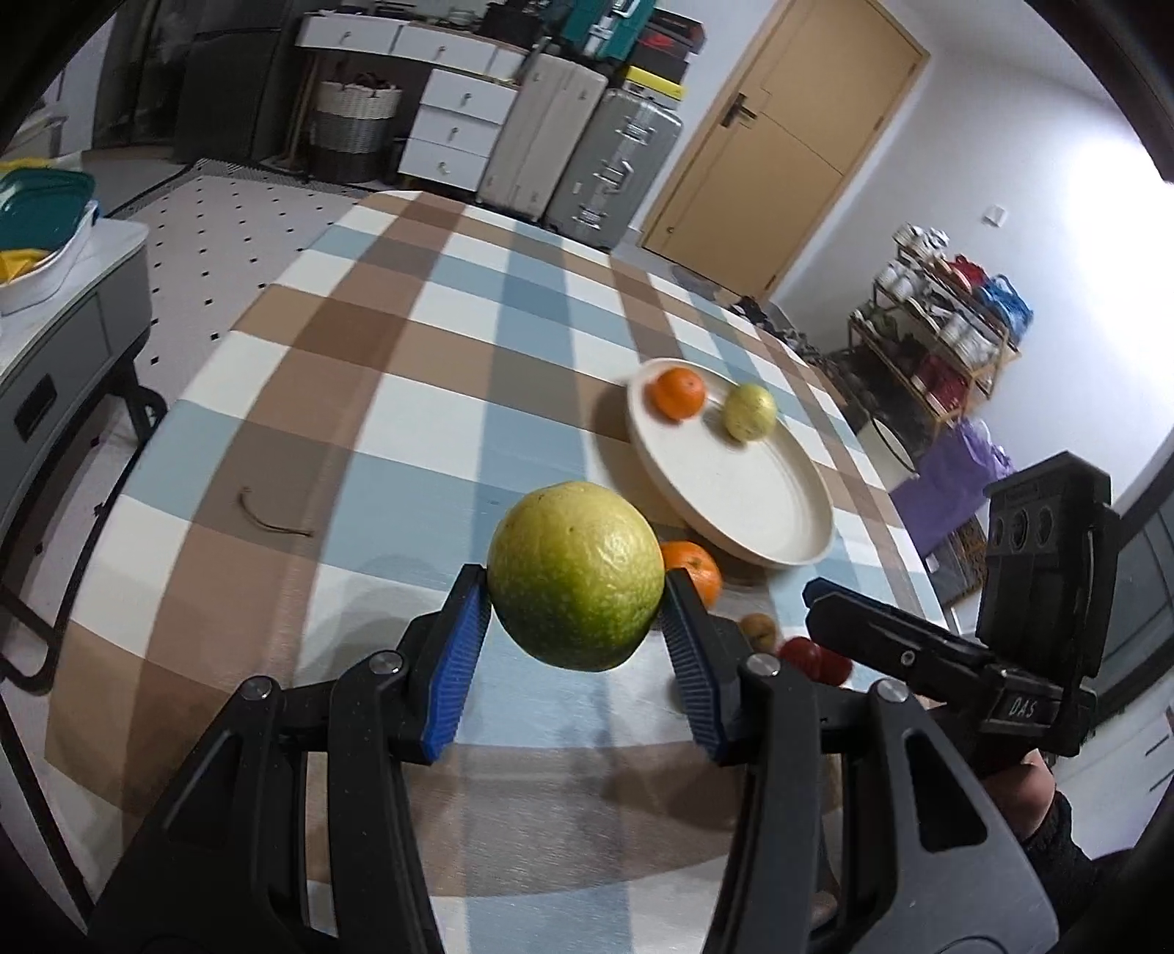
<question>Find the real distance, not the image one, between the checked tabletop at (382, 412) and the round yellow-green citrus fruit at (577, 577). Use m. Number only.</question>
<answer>0.199</answer>
